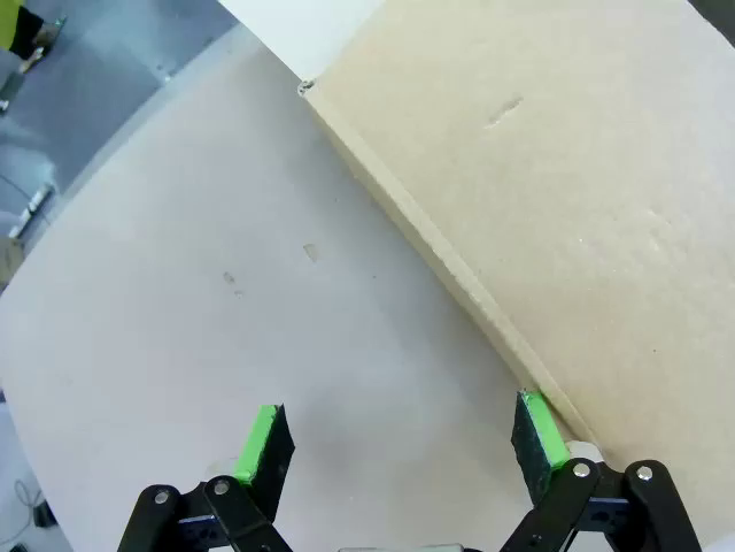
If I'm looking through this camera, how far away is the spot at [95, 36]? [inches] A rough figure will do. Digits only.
52
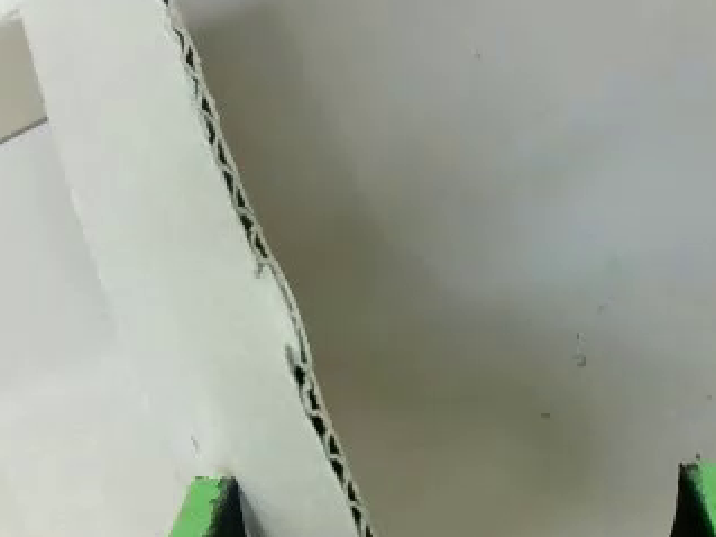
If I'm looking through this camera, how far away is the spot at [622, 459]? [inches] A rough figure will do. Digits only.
12
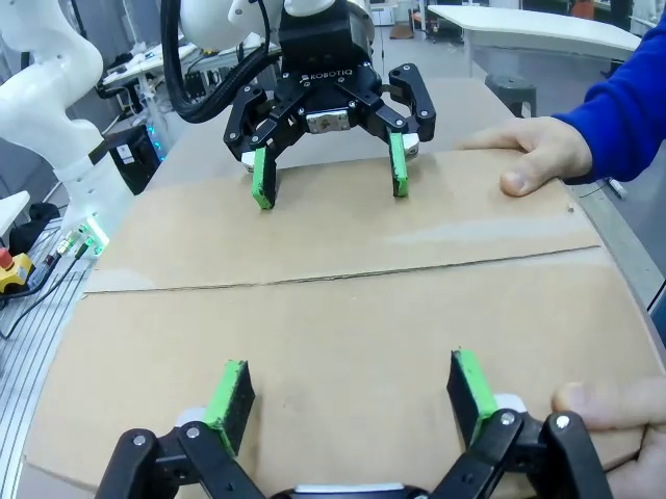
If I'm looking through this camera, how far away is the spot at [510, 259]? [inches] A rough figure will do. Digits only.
8
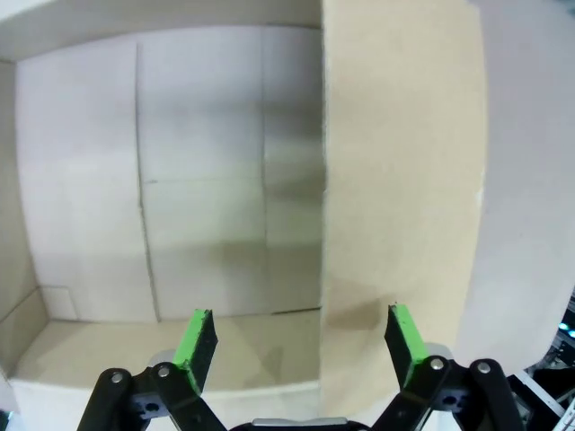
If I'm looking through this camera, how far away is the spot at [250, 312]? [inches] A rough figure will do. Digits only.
11
